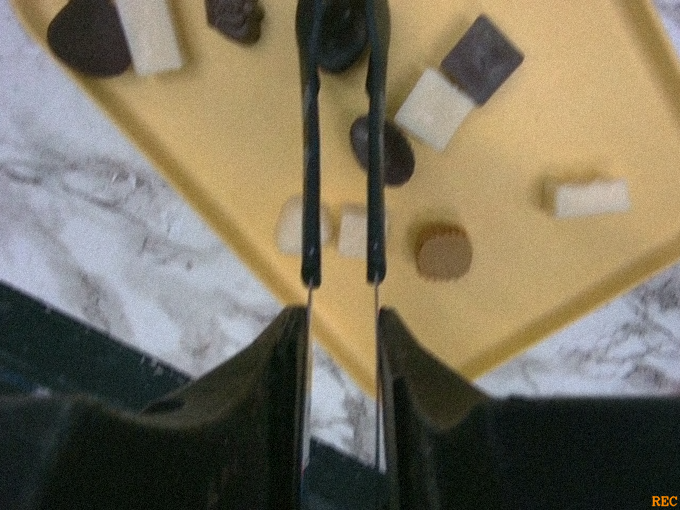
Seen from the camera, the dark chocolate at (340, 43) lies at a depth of 0.17 m.
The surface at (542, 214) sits 0.24 m from the camera.
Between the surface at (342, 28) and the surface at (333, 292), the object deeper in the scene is the surface at (333, 292).
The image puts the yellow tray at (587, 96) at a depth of 0.21 m.
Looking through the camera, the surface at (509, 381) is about 0.28 m away.
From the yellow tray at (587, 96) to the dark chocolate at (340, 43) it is 0.13 m.
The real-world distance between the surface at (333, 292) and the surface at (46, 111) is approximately 0.17 m.
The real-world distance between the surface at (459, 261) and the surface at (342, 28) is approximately 0.12 m.
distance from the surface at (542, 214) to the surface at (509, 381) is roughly 0.11 m
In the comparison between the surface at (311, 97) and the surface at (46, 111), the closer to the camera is the surface at (311, 97).
